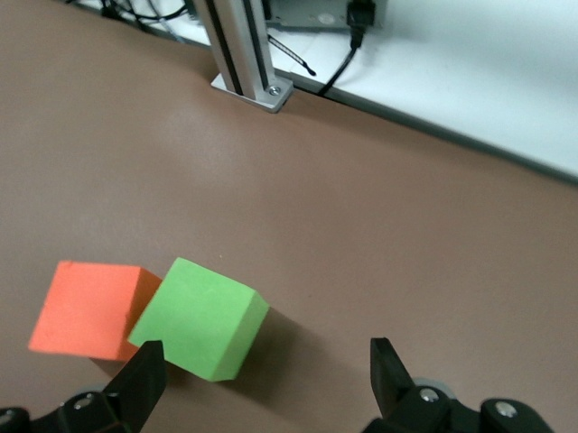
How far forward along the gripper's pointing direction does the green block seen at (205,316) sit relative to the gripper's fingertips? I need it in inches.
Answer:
2.0
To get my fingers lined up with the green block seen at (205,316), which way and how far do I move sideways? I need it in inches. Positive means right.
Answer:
-1.6
